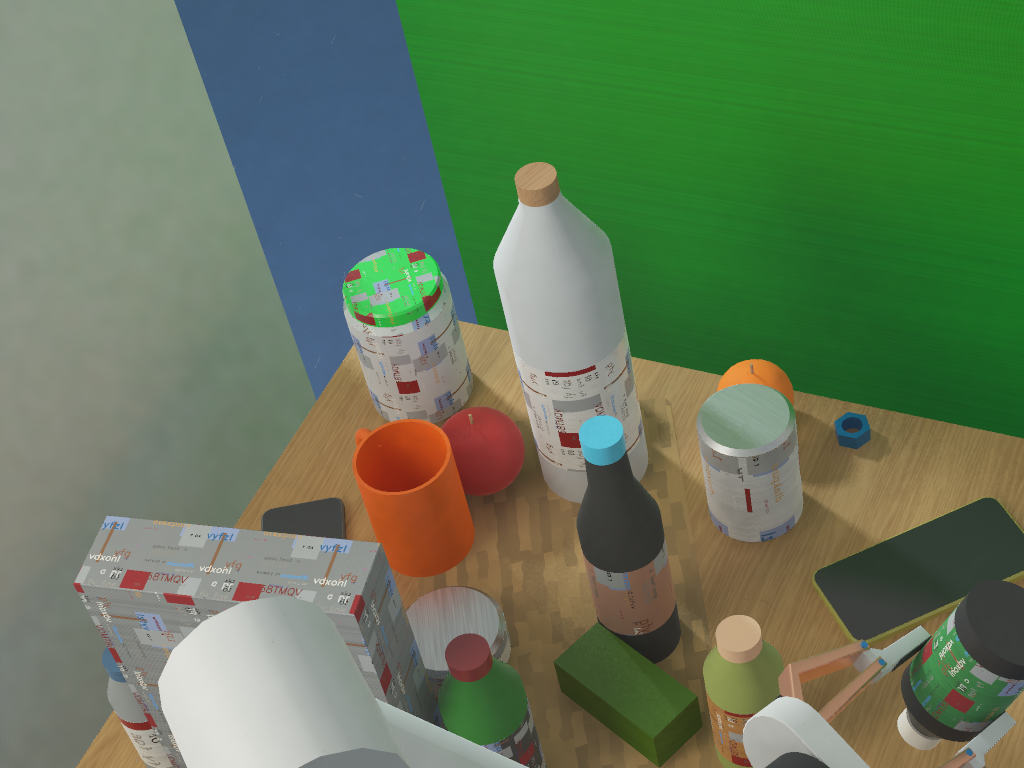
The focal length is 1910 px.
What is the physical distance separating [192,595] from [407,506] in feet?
0.923

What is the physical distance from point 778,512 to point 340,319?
1.525 meters

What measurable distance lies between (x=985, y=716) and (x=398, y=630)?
0.376 meters

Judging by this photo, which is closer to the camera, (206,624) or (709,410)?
(206,624)

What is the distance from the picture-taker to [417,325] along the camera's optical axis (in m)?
1.546

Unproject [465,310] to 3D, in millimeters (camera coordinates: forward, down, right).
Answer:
(2869, -110, -70)

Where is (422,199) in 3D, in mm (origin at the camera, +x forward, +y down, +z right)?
(3061, -295, -143)

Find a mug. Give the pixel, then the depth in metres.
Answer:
(419, 515), 1.464 metres

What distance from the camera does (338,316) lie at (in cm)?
290.7

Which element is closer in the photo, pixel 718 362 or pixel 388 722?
pixel 388 722

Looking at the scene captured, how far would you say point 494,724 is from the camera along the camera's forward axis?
1273 millimetres

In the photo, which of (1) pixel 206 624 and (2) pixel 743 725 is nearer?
(1) pixel 206 624

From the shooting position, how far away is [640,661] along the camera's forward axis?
138.2 centimetres

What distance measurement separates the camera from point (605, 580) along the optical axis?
1.355 meters

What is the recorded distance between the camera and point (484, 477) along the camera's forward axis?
1.525 meters

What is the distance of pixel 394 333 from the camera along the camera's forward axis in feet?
5.069

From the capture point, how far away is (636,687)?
1.367 metres

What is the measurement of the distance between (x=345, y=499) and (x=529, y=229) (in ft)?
1.124
